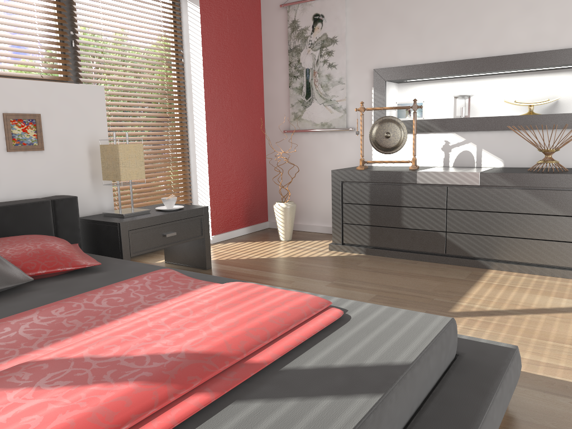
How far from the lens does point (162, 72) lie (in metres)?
3.81

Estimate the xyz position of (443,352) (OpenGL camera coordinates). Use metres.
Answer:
(0.44, -0.39, -1.39)

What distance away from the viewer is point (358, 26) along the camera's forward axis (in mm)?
3973

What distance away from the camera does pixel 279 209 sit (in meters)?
4.05

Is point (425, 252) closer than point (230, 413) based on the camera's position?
No

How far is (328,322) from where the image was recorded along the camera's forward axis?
1.43 meters

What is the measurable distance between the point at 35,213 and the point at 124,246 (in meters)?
0.48

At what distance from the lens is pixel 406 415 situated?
1.16m

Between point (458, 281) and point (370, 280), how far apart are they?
1.66ft

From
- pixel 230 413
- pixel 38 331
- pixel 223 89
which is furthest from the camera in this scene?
pixel 223 89

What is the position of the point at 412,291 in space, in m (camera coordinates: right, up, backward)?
(0.69, -0.42, -2.72)

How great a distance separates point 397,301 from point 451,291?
0.35 m

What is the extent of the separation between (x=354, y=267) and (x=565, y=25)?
2066 mm

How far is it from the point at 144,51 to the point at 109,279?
7.28ft

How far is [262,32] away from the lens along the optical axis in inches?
177

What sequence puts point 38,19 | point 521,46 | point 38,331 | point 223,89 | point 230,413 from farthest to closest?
point 223,89 → point 521,46 → point 38,19 → point 38,331 → point 230,413

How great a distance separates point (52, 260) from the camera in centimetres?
205

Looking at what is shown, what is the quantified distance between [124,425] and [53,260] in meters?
1.33

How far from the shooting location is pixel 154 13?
12.4ft

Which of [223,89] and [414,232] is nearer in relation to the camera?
[414,232]

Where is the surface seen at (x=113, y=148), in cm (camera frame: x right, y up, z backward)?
(-99, 38, -285)

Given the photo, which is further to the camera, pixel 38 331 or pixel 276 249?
pixel 276 249

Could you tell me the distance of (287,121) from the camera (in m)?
4.47
